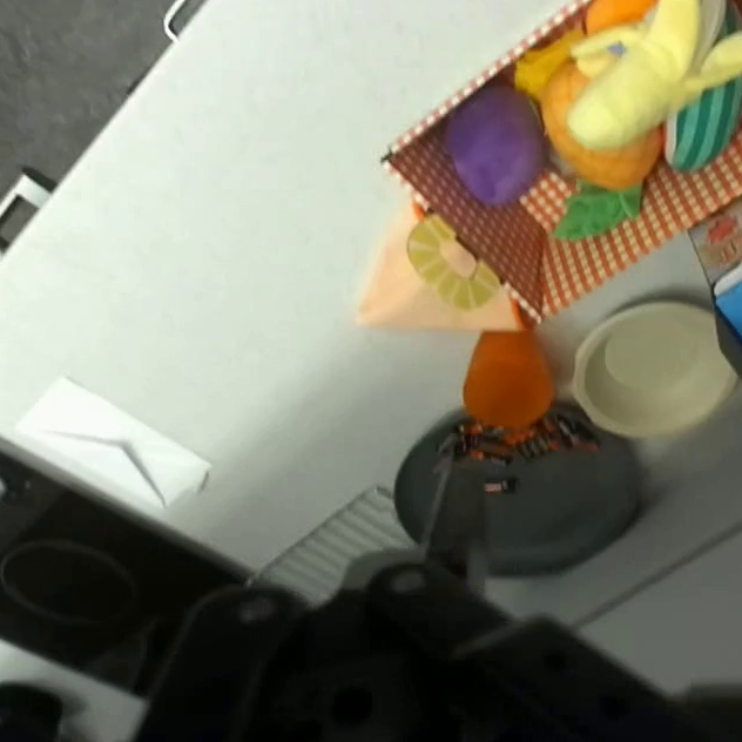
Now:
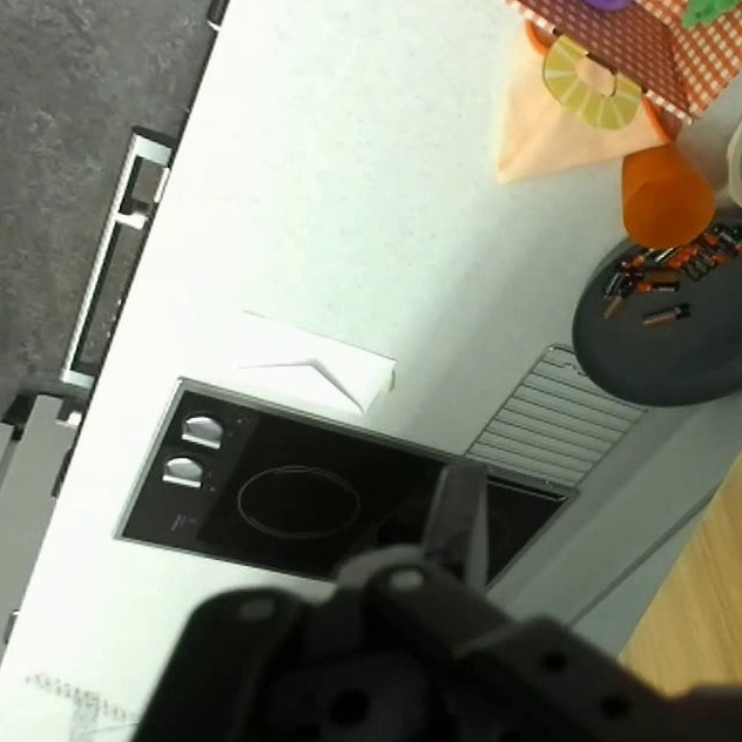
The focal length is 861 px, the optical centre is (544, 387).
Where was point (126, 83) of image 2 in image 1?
[50, 119]
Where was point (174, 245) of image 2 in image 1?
[12, 293]
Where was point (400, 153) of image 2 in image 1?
[267, 270]
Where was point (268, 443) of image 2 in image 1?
[53, 514]
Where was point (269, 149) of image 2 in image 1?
[136, 231]
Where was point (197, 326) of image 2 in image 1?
[11, 379]
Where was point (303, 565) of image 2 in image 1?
[56, 650]
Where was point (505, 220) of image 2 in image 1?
[356, 358]
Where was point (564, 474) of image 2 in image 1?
hidden
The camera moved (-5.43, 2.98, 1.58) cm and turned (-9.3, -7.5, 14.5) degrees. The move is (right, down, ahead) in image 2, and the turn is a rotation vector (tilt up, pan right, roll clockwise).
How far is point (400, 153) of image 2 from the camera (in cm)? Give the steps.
Same point in image 1: (267, 270)
Lens distortion: small
With the camera's turn undone = (267, 270) rotated by (9.3, 7.5, -14.5) degrees = (342, 191)
Disparity in x = 342 − 400 = -58 px
Pixels from centre = 342 − 544 = -202 px
Depth = (focal length × move right − pixels from centre × move ahead) ÷ disparity = (861 × (-5.43) − (-202) × 1.58) ÷ (-58) = (-4675.23 − (-319.16)) ÷ (-58) = -4356.07 ÷ (-58) = 75.1 cm
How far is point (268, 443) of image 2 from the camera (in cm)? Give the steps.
Same point in image 1: (53, 514)
Lens distortion: small
With the camera's turn undone = (53, 514) rotated by (9.3, 7.5, -14.5) degrees = (226, 467)
Disparity in x = 226 − 268 = -42 px
Pixels from centre = 226 − 544 = -318 px
Depth = (focal length × move right − pixels from centre × move ahead) ÷ disparity = (861 × (-5.43) − (-318) × 1.58) ÷ (-42) = (-4675.23 − (-502.44)) ÷ (-42) = -4172.79 ÷ (-42) = 99.4 cm
